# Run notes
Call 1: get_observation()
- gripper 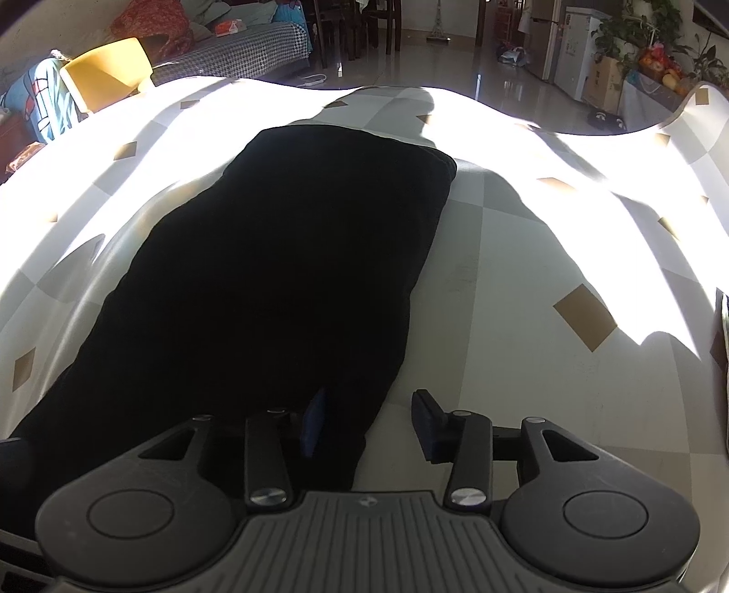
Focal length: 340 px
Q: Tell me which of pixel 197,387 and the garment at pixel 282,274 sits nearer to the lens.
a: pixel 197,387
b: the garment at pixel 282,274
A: a: pixel 197,387
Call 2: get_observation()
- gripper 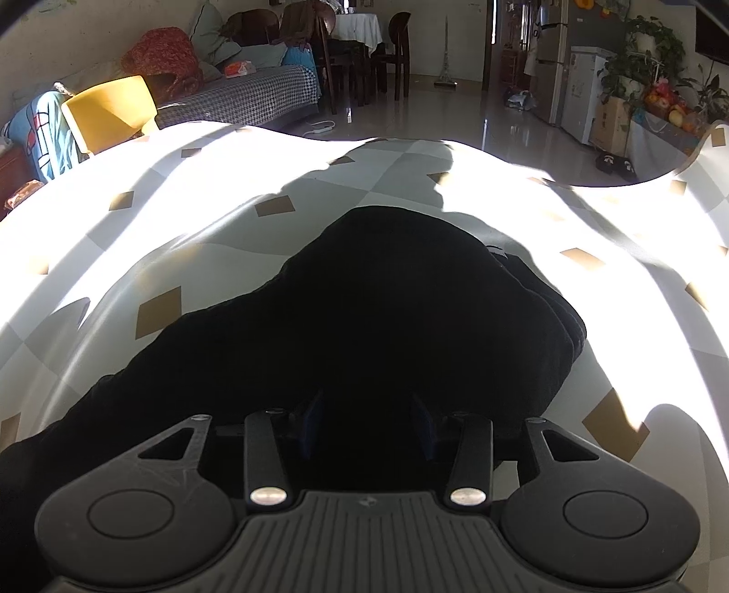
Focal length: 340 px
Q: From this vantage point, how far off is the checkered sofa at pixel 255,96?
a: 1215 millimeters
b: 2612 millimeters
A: a: 1215 millimeters
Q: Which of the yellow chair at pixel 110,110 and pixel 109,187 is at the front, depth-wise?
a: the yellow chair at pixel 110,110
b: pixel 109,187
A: b: pixel 109,187
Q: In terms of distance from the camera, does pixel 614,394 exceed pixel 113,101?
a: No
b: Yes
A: a: No
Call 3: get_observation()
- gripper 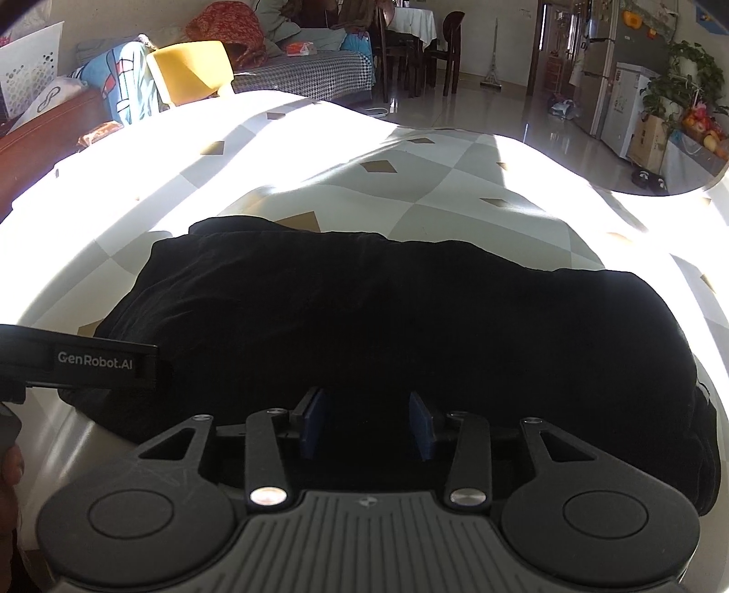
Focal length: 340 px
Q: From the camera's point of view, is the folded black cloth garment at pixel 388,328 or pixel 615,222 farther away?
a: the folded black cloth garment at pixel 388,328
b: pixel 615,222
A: b: pixel 615,222
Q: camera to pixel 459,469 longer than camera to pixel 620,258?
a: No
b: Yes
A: a: No
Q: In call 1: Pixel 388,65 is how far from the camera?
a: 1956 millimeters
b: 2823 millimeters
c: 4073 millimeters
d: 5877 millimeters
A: a: 1956 millimeters
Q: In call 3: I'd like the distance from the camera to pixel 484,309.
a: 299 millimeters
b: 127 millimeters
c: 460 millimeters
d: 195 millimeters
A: d: 195 millimeters
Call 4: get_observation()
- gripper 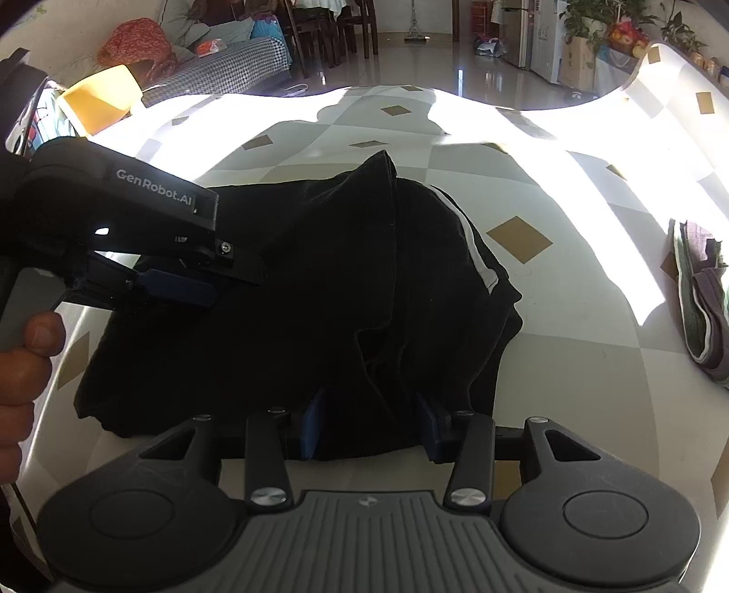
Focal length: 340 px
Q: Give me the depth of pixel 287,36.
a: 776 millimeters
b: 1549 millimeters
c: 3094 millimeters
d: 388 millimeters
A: b: 1549 millimeters
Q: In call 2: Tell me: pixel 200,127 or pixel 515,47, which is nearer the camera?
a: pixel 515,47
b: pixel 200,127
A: b: pixel 200,127
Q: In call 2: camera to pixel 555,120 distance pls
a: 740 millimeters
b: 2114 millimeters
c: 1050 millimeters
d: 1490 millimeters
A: b: 2114 millimeters
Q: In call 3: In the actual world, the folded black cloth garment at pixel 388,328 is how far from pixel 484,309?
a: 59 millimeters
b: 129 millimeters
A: a: 59 millimeters
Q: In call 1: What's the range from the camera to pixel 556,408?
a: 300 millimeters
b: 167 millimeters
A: b: 167 millimeters
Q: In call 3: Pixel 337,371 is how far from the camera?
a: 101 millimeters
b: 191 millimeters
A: b: 191 millimeters
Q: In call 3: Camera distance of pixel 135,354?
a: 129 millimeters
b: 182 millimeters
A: a: 129 millimeters
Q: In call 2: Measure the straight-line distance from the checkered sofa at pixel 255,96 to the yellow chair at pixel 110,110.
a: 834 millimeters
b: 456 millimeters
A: a: 834 millimeters
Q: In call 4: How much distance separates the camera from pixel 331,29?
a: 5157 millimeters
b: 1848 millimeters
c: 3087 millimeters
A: b: 1848 millimeters
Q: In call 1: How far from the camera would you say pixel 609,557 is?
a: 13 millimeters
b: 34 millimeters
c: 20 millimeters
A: b: 34 millimeters
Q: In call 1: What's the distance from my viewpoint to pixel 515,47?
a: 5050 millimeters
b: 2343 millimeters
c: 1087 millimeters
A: b: 2343 millimeters
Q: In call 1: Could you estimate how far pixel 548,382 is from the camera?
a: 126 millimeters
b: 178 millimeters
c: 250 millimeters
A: b: 178 millimeters
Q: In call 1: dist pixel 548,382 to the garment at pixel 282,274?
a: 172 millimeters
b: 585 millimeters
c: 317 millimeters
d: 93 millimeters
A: a: 172 millimeters
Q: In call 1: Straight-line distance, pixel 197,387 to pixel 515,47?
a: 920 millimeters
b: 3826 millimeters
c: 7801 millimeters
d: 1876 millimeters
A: b: 3826 millimeters
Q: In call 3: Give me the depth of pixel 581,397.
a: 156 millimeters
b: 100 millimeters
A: a: 156 millimeters
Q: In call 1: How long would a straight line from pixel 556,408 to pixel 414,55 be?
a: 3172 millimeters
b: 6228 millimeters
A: a: 3172 millimeters
